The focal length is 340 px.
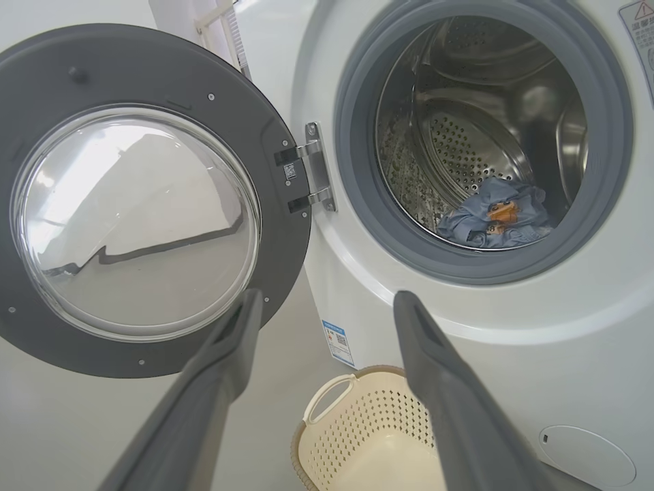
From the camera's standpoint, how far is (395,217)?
0.497 meters

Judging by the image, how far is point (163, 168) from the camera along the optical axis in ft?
1.223

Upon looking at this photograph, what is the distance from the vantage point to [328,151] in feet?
1.540

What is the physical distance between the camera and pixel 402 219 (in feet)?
1.643

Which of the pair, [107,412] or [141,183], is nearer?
[141,183]

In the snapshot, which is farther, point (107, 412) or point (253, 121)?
point (107, 412)

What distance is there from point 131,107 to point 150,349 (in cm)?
30.1

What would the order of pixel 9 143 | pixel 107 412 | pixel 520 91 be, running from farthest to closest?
pixel 107 412 > pixel 520 91 > pixel 9 143

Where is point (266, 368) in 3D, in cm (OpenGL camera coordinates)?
(-13.7, -27.8, -74.7)

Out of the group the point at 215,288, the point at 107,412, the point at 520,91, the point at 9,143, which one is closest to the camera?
the point at 9,143

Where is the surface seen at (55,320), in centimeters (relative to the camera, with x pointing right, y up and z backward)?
(-32.0, -8.8, -37.3)

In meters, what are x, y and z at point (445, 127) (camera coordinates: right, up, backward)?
(0.221, 0.222, -0.628)

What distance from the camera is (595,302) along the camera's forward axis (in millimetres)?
327

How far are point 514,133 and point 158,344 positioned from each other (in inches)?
25.67

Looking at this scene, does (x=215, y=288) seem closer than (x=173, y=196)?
No

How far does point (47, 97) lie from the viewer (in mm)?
322

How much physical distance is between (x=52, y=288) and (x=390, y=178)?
0.461 meters

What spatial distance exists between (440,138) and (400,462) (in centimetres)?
56.3

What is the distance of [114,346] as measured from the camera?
0.407 meters

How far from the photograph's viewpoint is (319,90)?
17.00 inches

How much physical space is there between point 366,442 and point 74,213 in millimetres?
516

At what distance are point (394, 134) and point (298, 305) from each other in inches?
21.73

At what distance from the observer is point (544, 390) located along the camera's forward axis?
0.388 metres
